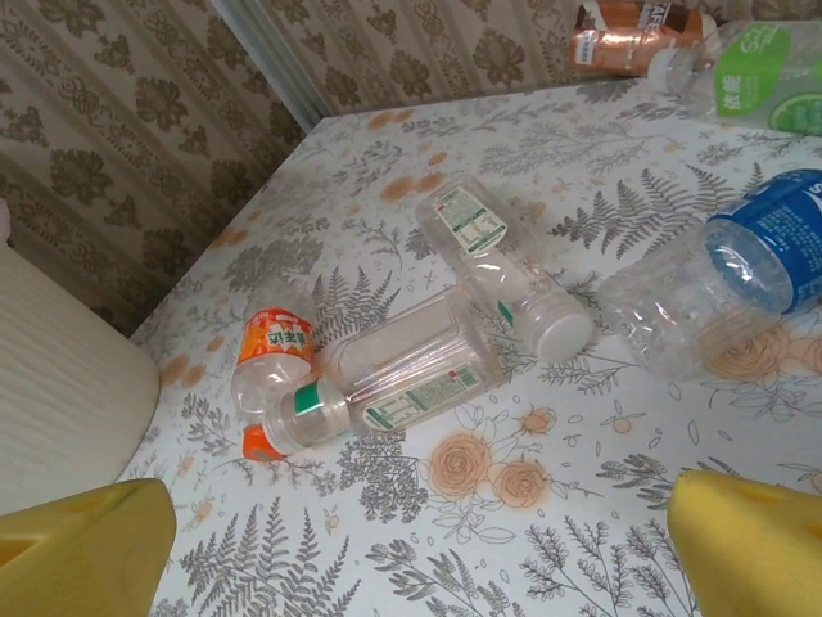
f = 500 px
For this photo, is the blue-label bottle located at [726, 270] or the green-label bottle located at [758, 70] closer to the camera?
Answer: blue-label bottle
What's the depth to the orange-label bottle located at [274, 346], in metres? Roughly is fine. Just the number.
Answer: 0.39
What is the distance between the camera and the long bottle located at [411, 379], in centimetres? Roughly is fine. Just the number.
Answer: 30
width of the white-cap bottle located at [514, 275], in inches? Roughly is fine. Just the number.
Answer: 2
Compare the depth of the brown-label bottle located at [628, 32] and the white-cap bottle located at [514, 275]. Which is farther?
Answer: brown-label bottle
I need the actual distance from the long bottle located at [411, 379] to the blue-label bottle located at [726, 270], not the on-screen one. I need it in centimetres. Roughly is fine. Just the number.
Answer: 17
